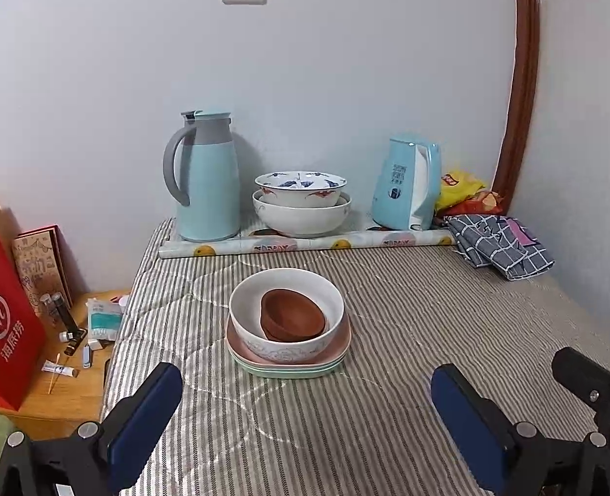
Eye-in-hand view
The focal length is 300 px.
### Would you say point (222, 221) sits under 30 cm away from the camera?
no

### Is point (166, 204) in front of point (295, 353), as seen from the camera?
no

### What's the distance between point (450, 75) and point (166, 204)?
77.8 cm

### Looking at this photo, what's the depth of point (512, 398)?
28.4 cm

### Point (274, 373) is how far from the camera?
29.8 cm

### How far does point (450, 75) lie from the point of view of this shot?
63.3 cm

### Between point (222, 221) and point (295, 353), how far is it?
34.2 cm

